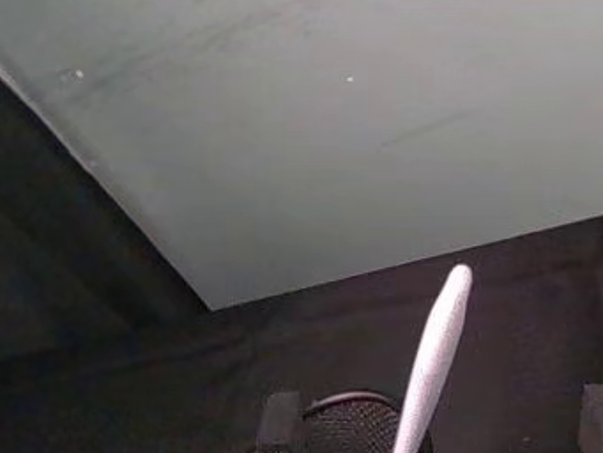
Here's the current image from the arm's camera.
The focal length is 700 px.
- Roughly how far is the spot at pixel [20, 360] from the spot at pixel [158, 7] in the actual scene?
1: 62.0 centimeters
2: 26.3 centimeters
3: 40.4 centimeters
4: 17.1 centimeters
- 3
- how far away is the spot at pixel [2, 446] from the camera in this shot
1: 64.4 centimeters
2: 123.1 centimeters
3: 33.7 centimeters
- 1
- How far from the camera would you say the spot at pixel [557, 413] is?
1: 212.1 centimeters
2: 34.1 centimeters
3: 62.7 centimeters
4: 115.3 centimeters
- 2
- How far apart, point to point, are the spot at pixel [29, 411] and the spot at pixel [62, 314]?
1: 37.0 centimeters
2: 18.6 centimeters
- 1
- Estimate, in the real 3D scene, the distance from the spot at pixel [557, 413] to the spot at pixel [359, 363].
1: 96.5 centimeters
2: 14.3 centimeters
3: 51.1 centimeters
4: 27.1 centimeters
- 2
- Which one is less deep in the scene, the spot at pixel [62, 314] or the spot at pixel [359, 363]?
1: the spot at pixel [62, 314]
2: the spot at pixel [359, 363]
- 2
